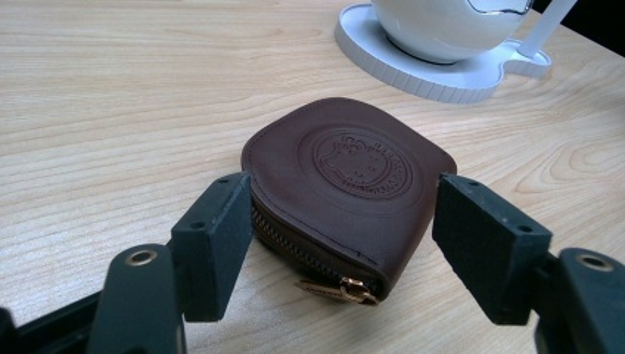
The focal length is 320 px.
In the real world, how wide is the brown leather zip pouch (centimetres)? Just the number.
8.3

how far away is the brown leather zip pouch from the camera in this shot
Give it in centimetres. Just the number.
14.6

